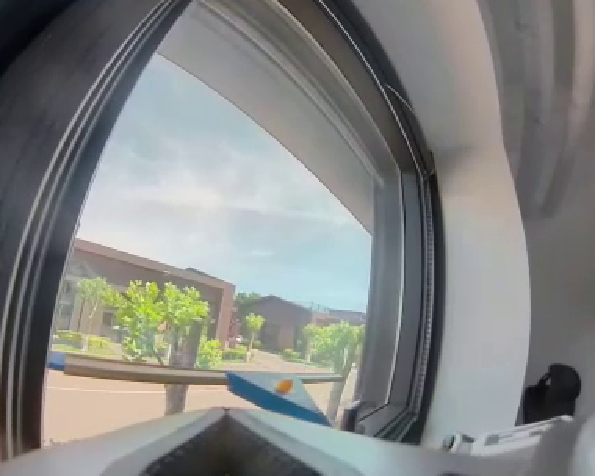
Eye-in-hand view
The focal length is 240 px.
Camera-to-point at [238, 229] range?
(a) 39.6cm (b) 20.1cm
a

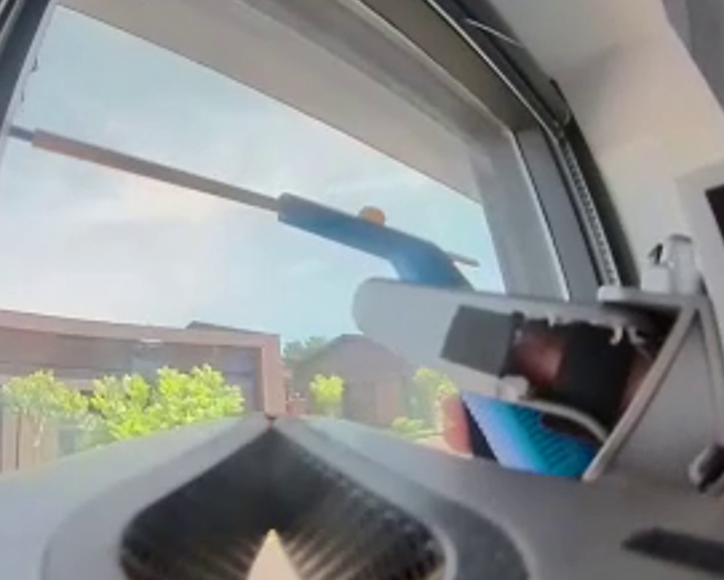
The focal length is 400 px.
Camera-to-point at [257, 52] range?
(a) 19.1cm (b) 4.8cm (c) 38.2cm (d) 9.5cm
c

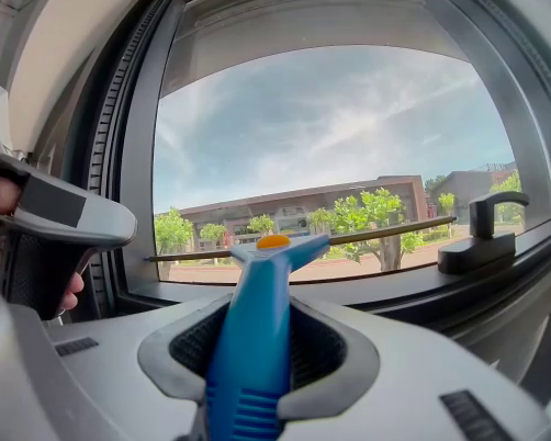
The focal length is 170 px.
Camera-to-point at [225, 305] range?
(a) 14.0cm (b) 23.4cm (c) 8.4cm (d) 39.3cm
c

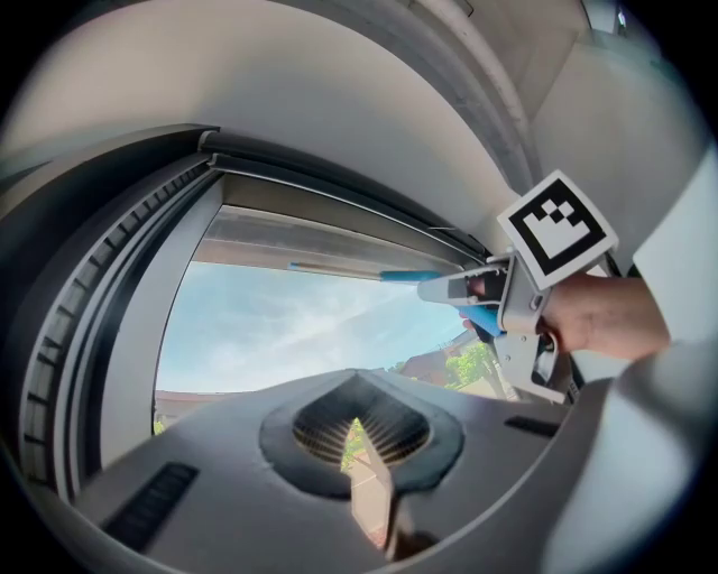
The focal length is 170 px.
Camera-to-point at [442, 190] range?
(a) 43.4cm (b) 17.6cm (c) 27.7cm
a

